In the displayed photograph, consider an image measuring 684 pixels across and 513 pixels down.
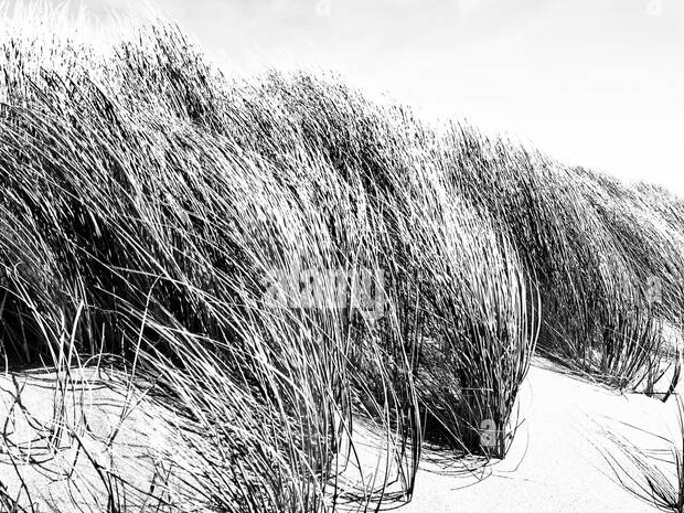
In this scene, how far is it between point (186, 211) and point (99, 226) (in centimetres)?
41

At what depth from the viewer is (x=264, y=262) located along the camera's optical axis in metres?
1.90

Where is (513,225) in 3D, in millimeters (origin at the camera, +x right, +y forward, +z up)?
(1095, 3632, 166)

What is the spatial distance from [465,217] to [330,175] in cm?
67

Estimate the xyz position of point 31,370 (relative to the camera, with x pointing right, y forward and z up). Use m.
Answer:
(-1.22, 2.06, -0.45)

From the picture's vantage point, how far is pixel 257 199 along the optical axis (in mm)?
2150

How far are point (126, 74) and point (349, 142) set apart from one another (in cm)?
151

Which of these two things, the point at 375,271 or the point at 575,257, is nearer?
the point at 375,271

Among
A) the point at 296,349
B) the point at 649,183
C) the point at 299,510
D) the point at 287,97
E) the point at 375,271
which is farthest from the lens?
the point at 649,183

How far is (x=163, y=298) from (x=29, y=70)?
262 centimetres

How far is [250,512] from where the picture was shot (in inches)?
45.8

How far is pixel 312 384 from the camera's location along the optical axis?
162 cm

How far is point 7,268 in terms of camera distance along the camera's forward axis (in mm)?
2049

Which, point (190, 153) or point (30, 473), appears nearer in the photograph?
point (30, 473)

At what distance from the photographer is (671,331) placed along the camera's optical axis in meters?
3.95

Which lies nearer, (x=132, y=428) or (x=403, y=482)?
(x=132, y=428)

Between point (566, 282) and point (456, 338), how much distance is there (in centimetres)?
146

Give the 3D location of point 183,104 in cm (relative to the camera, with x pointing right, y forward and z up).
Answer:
(-99, 358, 91)

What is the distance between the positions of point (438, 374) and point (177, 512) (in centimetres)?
116

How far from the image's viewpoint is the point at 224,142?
8.52 feet

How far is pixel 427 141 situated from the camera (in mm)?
3962

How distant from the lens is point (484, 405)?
2.01 m

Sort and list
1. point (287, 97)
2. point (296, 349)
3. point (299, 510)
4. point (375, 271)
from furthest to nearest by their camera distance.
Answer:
point (287, 97) > point (375, 271) > point (296, 349) > point (299, 510)
